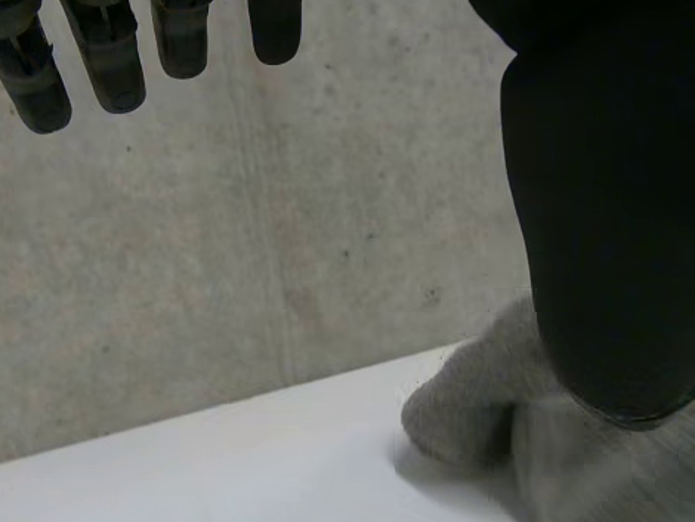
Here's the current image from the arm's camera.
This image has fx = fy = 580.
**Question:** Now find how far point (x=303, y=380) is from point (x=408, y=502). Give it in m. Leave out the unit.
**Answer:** 0.320

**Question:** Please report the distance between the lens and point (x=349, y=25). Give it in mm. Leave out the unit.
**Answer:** 719

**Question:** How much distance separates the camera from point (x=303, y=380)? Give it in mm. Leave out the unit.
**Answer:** 737

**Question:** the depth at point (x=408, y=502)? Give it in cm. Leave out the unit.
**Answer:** 43.6

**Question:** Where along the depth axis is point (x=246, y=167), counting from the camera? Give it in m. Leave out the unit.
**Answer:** 0.687

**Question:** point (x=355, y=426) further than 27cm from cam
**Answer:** yes

